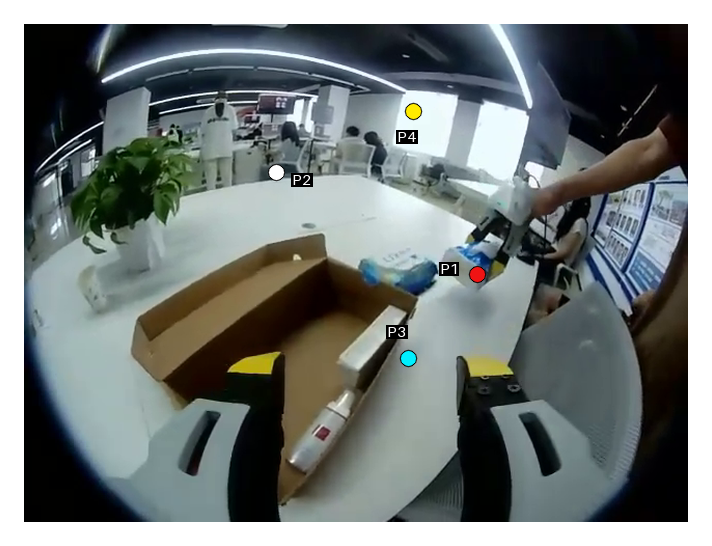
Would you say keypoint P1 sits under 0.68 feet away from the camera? Nope
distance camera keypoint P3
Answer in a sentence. In this image, the depth of keypoint P3 is roughly 1.0 feet.
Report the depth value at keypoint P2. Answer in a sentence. In this image, the depth of keypoint P2 is roughly 8.6 feet.
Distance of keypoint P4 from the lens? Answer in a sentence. In this image, the depth of keypoint P4 is roughly 16.1 feet.
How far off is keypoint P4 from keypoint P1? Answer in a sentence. The distance from keypoint P1 to keypoint P4 is 20.7 feet.
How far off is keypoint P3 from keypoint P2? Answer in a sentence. Between keypoint P2 and keypoint P3, the distance is 9.7 feet.
